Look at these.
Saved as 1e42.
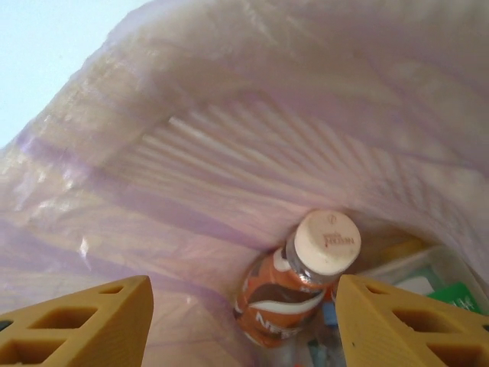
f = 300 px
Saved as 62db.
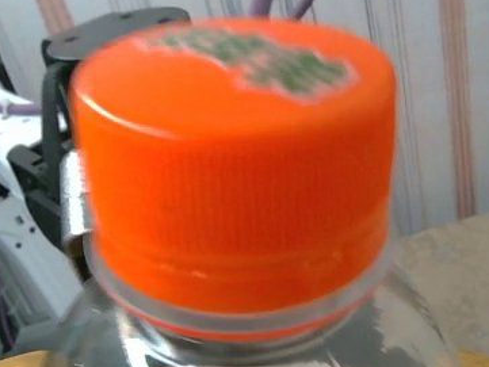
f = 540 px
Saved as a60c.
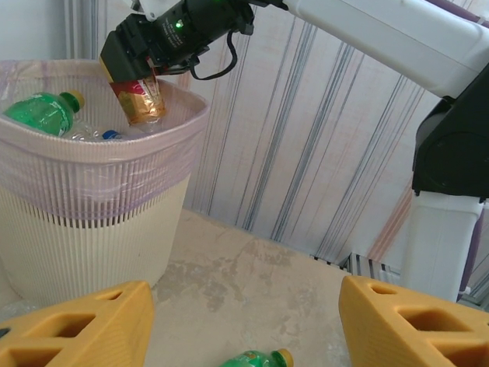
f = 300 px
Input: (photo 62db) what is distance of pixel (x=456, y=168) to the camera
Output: 863 millimetres.
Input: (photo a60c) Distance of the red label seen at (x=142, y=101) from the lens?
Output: 416 millimetres.
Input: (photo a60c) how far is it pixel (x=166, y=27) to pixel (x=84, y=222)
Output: 236 millimetres.
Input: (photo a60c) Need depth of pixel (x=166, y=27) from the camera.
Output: 345 millimetres.
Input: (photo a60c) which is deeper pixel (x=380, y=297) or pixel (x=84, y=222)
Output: Pixel (x=84, y=222).
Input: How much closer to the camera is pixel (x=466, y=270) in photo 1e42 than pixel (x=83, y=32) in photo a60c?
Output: 511 millimetres.
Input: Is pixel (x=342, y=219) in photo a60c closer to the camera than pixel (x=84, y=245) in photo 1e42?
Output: No.
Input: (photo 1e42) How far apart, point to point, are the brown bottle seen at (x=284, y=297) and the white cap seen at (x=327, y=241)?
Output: 56 millimetres.
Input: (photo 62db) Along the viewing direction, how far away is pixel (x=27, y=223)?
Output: 488 millimetres.
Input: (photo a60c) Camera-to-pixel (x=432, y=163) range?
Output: 265 millimetres.
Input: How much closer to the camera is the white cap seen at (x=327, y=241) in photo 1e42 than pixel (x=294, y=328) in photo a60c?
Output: 347 millimetres.
